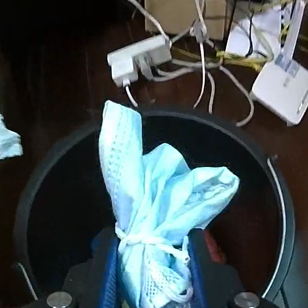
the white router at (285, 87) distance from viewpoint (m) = 0.58
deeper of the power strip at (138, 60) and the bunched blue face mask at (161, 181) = power strip
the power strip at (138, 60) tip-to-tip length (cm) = 13
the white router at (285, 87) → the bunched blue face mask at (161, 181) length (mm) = 558
